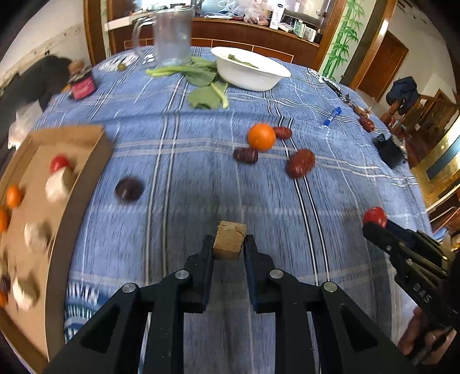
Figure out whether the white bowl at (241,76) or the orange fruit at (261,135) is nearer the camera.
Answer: the orange fruit
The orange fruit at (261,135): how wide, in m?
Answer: approximately 0.032 meters
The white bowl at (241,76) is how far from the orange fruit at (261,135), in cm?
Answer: approximately 13.8 centimeters
